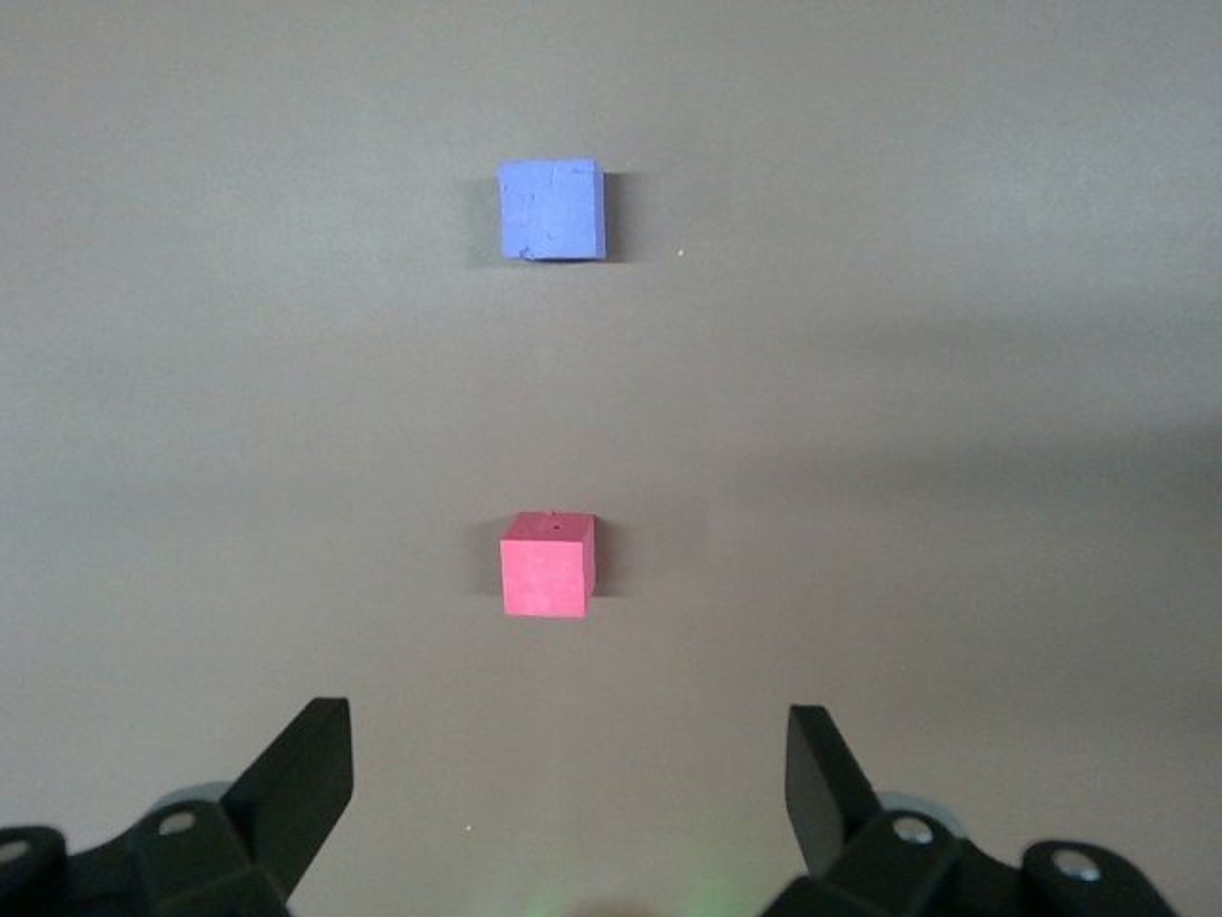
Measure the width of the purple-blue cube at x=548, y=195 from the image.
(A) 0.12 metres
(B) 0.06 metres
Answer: B
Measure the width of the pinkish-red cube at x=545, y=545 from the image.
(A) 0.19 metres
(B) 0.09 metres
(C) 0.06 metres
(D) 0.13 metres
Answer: C
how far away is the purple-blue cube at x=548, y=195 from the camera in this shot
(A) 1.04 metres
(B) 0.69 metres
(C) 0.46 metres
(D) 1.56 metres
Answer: C
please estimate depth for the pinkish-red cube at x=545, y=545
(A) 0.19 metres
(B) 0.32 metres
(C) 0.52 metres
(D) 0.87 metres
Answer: C
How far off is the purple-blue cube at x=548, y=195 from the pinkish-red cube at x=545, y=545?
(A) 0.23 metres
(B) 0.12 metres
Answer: A
